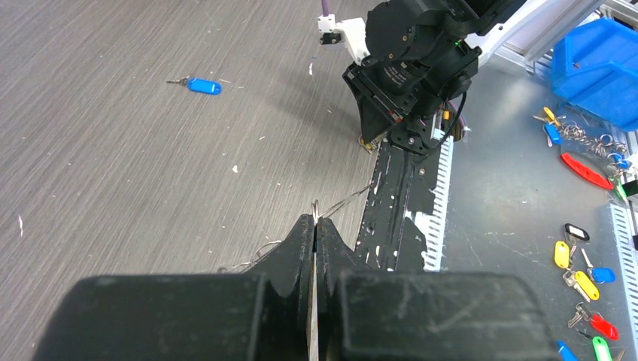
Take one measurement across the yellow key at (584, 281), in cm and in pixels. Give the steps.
Actual span: about 5.1 cm
Edges: (576, 272), (598, 298)
Apparent span = sqrt((598 - 576)^2 + (298 - 272)^2) = 34 px
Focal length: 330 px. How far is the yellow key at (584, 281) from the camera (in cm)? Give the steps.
Depth = focal length * actual span / apparent span = 330 * 5.1 / 34 = 49.5 cm
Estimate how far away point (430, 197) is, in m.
0.510
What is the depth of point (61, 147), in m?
0.400
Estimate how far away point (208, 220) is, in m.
0.409
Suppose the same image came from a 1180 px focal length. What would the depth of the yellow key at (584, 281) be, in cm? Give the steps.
Depth = focal length * actual span / apparent span = 1180 * 5.1 / 34 = 177.0 cm
